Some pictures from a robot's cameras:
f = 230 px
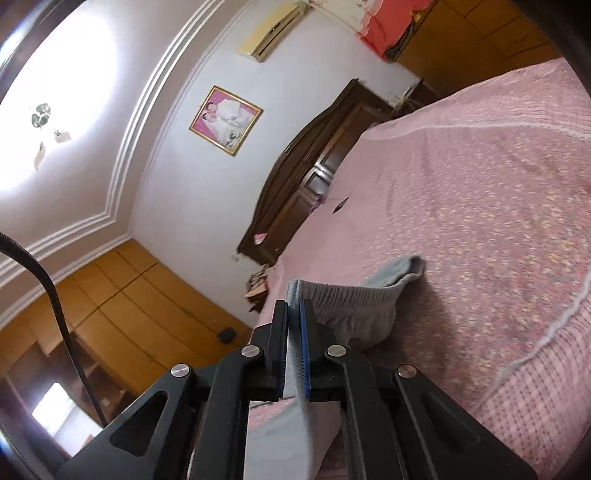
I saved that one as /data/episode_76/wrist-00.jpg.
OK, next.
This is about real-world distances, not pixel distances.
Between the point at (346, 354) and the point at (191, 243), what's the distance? approximately 2.75 metres
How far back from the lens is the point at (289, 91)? approximately 1.85 metres
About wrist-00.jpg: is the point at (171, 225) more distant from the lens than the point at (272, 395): yes
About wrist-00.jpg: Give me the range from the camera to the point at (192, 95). approximately 1.93 metres
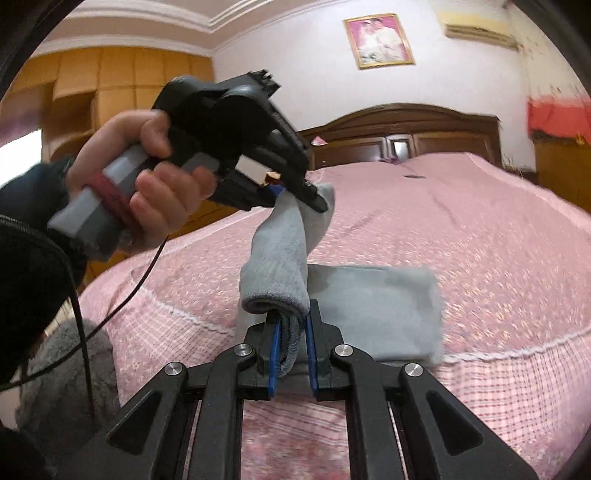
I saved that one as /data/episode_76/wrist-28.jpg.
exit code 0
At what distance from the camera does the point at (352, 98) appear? approximately 1.79 metres
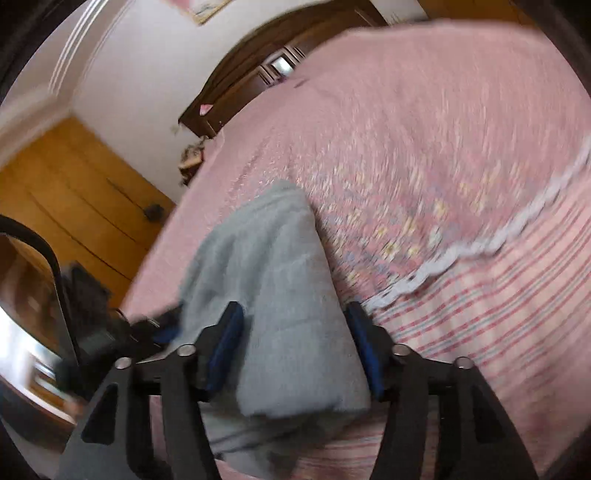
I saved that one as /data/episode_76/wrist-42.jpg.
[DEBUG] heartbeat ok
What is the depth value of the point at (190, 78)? approximately 1.48 metres
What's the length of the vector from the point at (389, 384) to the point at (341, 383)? approximately 0.02 metres
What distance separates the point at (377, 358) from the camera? approximately 0.08 metres
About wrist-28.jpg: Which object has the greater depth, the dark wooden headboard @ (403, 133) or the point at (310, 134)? the point at (310, 134)
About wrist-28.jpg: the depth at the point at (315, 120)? approximately 2.03 metres
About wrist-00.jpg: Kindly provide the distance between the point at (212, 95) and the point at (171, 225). approximately 1.59 metres
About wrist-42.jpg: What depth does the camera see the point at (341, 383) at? approximately 0.08 metres
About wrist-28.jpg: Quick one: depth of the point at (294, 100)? approximately 2.01 metres
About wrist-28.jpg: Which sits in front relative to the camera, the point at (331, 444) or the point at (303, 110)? the point at (331, 444)
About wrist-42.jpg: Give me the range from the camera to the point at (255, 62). approximately 1.42 metres
